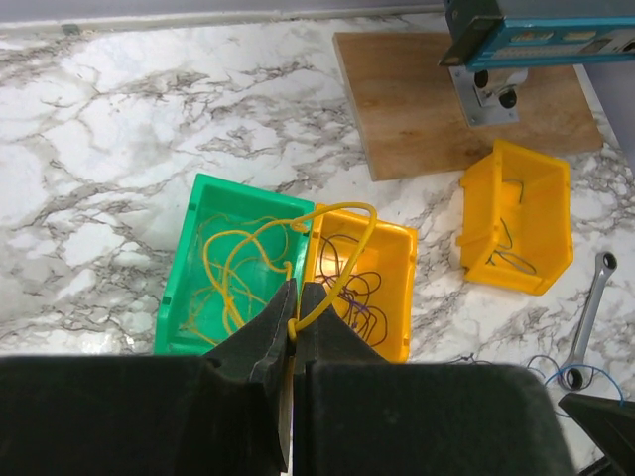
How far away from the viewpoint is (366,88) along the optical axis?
1.755 ft

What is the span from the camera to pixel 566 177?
20.26 inches

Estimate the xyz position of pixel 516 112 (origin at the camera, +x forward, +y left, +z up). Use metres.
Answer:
(0.605, -0.308, 0.204)

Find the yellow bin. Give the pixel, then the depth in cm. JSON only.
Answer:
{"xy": [397, 298], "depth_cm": 41.9}

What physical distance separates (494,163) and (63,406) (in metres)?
0.53

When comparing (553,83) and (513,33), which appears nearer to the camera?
(513,33)

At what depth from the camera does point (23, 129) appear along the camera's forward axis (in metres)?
0.41

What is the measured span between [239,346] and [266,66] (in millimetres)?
502

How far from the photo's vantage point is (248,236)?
442mm

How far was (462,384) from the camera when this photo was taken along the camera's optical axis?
3.2 cm

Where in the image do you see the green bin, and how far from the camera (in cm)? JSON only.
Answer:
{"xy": [213, 198], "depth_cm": 39.3}

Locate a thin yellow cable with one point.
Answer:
[347,269]

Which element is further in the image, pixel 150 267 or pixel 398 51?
pixel 398 51

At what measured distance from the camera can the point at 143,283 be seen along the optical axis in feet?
1.34

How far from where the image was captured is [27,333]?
1.213ft

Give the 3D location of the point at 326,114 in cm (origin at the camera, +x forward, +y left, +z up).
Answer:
(52.2, -0.9, 17.2)

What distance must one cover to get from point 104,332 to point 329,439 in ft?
1.40

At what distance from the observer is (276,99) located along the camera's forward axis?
1.657 ft

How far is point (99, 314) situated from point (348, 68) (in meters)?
0.43

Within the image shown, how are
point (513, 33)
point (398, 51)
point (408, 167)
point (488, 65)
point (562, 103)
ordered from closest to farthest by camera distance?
point (513, 33) < point (488, 65) < point (408, 167) < point (398, 51) < point (562, 103)
